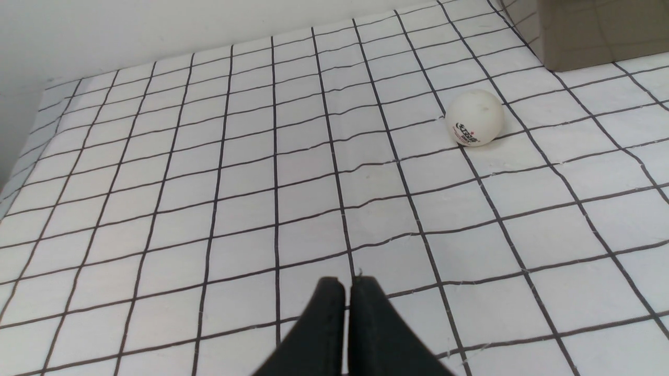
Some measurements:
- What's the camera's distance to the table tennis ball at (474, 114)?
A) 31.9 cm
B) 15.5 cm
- A) 31.9 cm
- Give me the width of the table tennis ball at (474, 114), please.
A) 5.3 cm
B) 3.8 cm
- B) 3.8 cm
